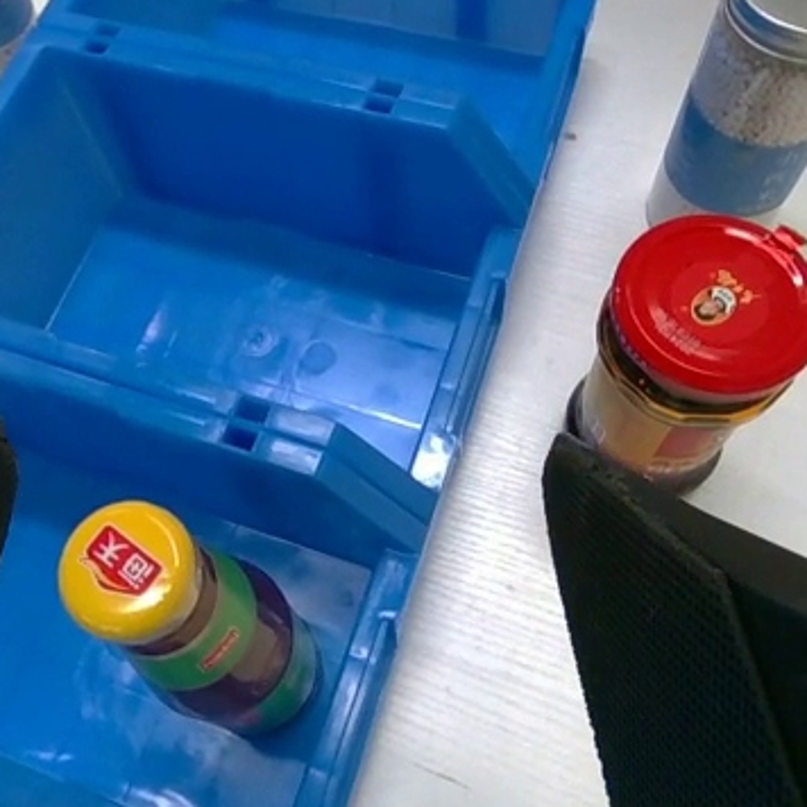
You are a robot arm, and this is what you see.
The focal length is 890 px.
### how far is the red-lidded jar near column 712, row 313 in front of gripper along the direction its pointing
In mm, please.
107 millimetres

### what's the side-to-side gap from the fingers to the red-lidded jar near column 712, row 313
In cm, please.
right 13.2 centimetres

